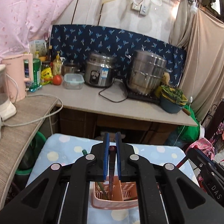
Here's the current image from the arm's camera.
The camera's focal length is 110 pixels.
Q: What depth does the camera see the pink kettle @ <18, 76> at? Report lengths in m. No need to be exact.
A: Looks like 0.42 m.
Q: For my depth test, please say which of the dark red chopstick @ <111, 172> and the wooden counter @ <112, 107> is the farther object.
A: The wooden counter, it's more distant.
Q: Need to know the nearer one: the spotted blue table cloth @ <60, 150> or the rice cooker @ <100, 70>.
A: The spotted blue table cloth is closest.
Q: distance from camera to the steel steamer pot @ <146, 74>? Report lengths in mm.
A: Somewhere near 749 mm.
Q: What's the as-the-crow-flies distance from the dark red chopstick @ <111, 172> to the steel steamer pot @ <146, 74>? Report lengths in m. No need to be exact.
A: It's about 0.74 m.
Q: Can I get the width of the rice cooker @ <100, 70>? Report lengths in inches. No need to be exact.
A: Best guess: 9 in.
